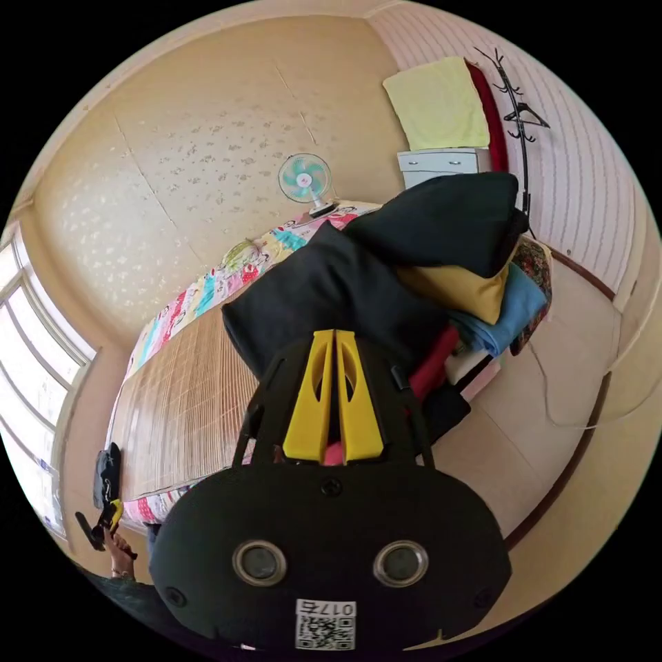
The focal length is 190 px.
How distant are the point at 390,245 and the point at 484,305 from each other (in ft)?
0.532

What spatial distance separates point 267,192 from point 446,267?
1696 mm

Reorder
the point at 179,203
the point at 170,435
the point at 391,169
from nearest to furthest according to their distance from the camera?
the point at 170,435, the point at 179,203, the point at 391,169

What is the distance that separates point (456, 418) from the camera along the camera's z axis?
244 mm

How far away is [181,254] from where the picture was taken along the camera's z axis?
1294mm

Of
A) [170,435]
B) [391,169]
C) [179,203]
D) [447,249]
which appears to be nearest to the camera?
[447,249]

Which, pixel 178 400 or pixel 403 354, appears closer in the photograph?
pixel 403 354

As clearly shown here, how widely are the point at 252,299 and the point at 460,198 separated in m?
0.371

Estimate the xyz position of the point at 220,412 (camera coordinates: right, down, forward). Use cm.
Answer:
(-31.3, 20.9, 47.0)

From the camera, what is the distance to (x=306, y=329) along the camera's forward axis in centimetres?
24.6

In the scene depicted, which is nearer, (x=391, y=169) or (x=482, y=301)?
(x=482, y=301)

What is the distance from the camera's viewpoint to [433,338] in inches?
8.32

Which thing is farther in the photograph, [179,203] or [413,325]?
[179,203]

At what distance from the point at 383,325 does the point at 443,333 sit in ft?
0.262

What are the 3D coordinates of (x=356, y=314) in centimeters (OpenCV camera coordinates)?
(3.0, -2.8, 23.5)

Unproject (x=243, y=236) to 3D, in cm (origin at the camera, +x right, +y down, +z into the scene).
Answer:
(-76.2, -86.8, 145.3)

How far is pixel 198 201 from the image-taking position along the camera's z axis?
3.665 ft

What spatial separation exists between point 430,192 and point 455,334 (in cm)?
21.5

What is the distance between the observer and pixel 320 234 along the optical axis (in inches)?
13.73

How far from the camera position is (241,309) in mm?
344

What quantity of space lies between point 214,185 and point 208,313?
113.4cm

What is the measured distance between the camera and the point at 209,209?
47.38 inches

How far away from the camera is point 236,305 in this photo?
1.193 ft
